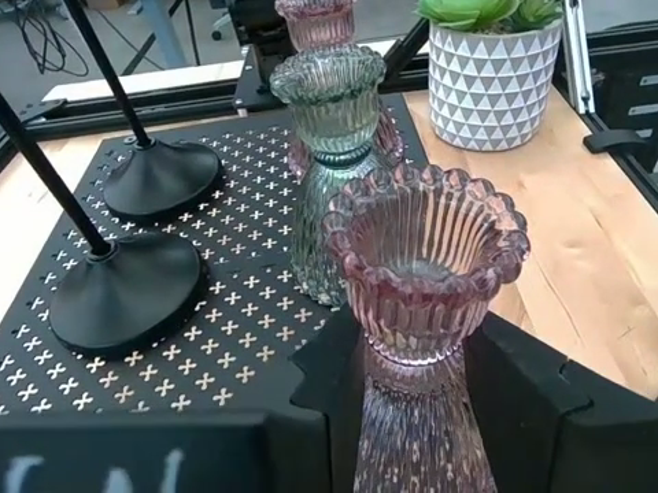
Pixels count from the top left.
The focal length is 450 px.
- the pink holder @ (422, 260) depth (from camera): 3.9 in.
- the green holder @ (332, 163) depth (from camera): 6.5 in.
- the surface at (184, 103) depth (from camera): 25.7 in.
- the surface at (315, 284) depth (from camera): 7.7 in.
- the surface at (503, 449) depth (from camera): 3.0 in.
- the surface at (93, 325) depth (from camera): 7.8 in.
